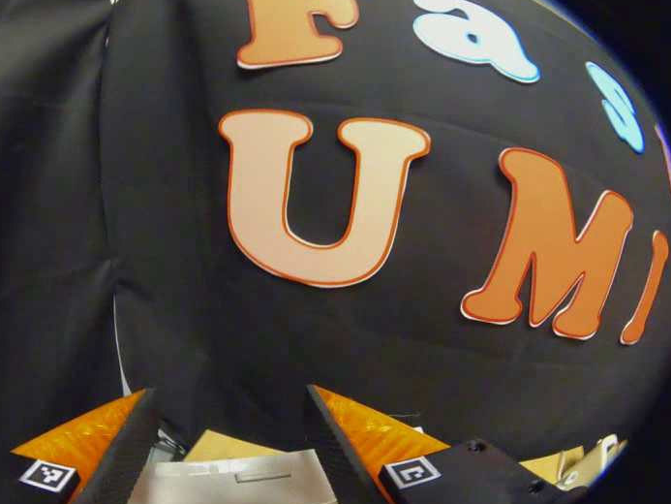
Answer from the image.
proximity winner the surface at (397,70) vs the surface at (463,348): The surface at (397,70)
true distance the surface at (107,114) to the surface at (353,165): 21 inches
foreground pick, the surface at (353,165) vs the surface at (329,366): The surface at (353,165)
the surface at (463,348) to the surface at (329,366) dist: 10 inches
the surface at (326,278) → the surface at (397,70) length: 16 inches
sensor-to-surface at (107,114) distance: 18 inches
